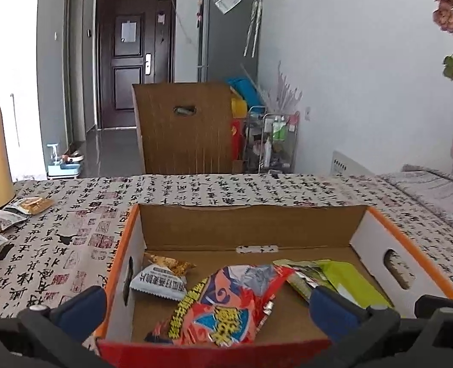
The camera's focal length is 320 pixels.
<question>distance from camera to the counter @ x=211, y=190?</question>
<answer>624 mm</answer>
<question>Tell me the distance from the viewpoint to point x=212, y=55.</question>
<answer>2888 mm</answer>
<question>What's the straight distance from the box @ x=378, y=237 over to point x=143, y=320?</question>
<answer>312 mm</answer>
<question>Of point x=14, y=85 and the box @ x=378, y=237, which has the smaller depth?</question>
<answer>the box @ x=378, y=237</answer>
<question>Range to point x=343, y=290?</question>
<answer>324 mm</answer>
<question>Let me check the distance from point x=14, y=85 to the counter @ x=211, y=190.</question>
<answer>2453 mm</answer>
